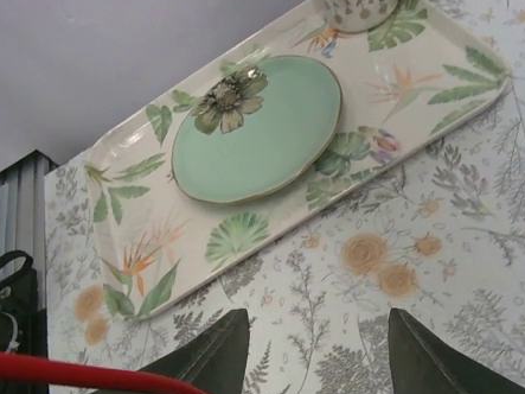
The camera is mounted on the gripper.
> Checking alignment with the green plate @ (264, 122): does the arm go left or right?
left
> Suppose you drive the end effector forward by 30 in. Would you still come up short of the green plate? (Y/N)
N.
